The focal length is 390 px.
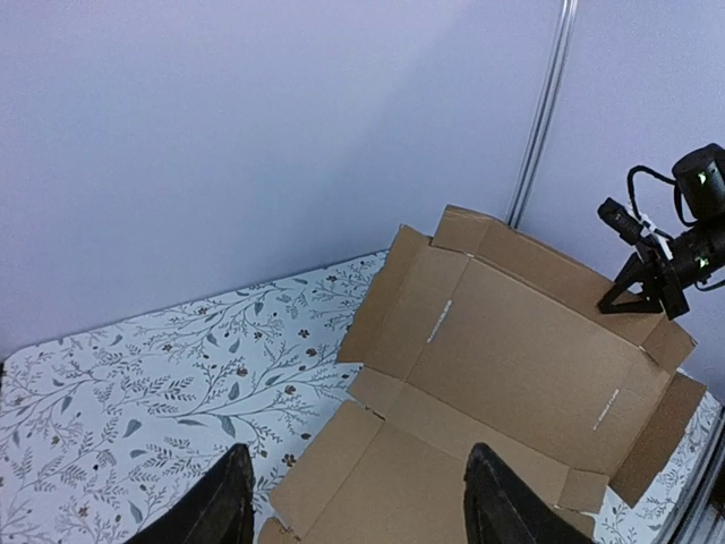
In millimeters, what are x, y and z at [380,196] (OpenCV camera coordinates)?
(39, -128, 705)

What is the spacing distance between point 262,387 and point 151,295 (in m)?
0.245

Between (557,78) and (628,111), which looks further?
(557,78)

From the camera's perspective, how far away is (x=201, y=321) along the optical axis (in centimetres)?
57.9

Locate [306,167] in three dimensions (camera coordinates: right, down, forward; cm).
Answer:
(-8.3, -15.6, 59.1)

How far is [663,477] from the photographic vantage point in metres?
0.391

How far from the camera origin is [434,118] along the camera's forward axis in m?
0.664

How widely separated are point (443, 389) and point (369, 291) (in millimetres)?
159

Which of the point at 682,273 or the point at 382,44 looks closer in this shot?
the point at 682,273

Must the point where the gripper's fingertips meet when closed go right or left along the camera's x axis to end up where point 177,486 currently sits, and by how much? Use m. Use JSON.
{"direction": "left", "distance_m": 0.209}

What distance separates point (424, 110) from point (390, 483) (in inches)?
23.02

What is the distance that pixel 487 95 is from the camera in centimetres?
69.8

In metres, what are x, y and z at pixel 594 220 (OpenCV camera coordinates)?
(0.544, -0.106, 0.777)

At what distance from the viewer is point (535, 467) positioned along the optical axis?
41.0 centimetres

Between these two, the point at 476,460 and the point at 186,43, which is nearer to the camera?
the point at 476,460

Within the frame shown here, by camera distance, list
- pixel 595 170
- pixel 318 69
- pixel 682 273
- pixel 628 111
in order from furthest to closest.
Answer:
pixel 595 170
pixel 628 111
pixel 318 69
pixel 682 273

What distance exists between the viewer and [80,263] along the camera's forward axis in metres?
0.467

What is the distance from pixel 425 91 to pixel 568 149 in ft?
1.364

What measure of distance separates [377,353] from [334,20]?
46.1cm

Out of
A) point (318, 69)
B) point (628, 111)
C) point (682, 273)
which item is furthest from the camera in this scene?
point (628, 111)

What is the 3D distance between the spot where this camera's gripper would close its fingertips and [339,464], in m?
0.339

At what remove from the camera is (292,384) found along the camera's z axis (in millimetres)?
505

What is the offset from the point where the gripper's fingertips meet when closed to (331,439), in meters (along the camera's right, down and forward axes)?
(-0.031, 0.141, 0.310)

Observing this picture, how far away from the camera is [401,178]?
0.707 metres

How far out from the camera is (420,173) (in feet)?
2.383

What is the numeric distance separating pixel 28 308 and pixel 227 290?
346 mm

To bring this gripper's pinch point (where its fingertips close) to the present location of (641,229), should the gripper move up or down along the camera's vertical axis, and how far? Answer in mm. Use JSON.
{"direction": "up", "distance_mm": 92}
